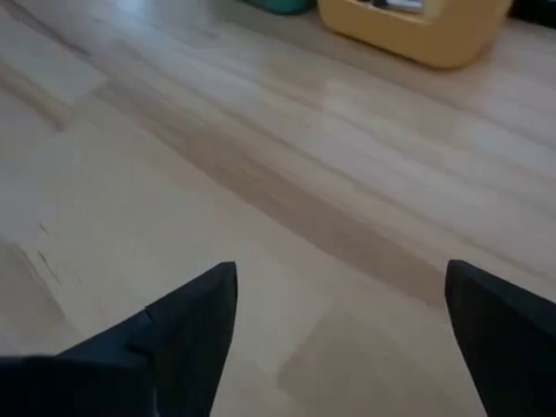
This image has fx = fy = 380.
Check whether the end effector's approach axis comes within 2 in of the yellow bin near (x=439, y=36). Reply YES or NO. NO.
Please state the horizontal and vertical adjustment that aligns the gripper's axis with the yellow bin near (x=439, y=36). Right by 8.4 cm, up by 7.7 cm.
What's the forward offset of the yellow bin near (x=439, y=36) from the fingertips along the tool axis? 18.6 cm.
